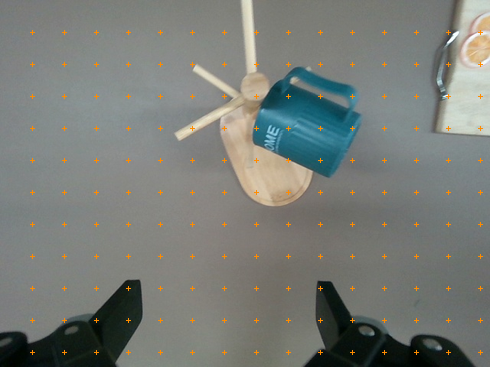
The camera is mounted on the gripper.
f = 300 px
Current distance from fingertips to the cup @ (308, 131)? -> Around 0.192 m, I'd say.
